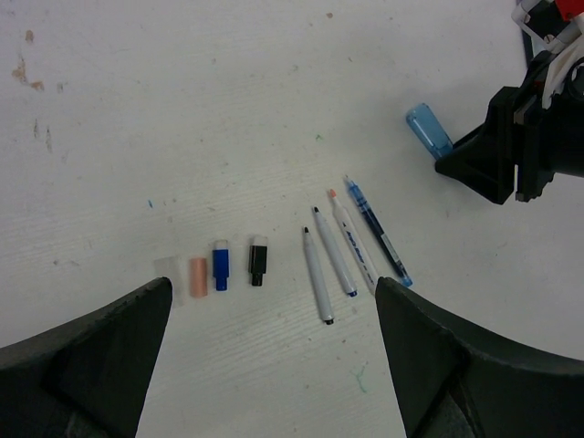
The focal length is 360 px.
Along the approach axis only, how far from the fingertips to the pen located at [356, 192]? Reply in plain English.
The fingertips would come level with the pen located at [356, 192] after a forward move of 161 mm.

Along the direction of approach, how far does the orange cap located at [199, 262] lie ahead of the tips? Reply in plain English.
In the pointing direction, the distance still to close between the jaws and the orange cap located at [199, 262] is 84 mm.

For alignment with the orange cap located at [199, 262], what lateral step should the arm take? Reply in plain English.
The left/right gap between the gripper fingers and the orange cap located at [199, 262] measures 69 mm left.

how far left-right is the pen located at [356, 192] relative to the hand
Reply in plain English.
The left/right displacement of the pen located at [356, 192] relative to the tool tip is 64 mm right.

